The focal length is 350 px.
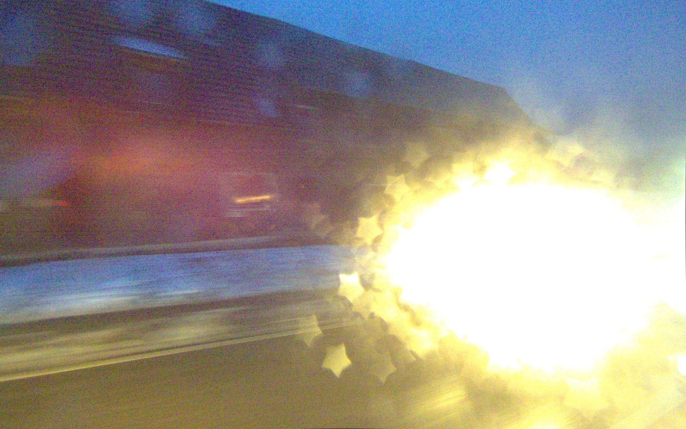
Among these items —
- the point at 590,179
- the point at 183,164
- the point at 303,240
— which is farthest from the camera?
the point at 303,240

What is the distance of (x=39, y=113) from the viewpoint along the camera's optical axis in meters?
9.21

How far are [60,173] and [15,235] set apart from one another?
1842mm

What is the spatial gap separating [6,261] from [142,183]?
12.0 ft

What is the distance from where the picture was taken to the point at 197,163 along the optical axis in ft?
37.6

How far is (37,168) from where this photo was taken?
9292mm

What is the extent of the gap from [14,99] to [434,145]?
15830 millimetres

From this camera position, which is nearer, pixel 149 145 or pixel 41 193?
pixel 41 193

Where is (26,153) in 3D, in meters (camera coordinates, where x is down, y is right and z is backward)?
(-1.58, -8.26, -9.12)

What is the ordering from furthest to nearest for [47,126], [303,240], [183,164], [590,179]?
[303,240] > [183,164] > [47,126] > [590,179]

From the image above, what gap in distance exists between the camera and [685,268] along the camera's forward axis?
5.99 m

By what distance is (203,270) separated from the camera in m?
7.89

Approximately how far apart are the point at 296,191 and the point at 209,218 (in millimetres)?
3421

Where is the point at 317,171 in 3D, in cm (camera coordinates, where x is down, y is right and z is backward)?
(-175, -112, -1399)

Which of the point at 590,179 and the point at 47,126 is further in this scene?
the point at 47,126

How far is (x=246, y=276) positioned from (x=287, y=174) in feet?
21.0

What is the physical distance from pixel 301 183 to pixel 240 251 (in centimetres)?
409

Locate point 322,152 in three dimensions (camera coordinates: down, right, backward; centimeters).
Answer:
(-252, -92, -1417)

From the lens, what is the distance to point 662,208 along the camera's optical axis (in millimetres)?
5431

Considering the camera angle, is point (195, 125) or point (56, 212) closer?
point (56, 212)

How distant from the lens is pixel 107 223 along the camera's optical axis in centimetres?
1015

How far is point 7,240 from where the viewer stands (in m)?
8.97

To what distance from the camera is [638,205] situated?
5.02m
